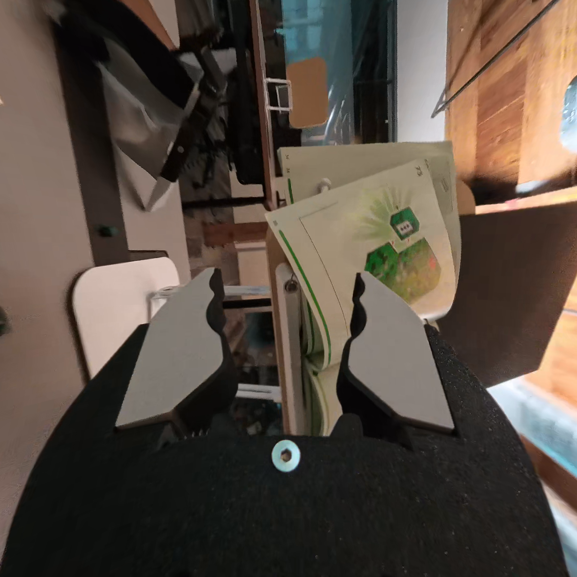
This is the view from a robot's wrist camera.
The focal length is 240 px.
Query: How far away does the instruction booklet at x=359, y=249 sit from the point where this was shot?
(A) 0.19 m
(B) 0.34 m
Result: A
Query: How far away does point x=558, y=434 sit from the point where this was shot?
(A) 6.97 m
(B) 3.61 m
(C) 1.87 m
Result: C
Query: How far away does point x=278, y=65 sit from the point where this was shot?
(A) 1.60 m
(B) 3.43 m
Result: B
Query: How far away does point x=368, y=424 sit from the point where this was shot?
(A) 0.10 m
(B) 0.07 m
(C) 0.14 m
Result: B
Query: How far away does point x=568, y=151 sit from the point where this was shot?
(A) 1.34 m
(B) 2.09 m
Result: B
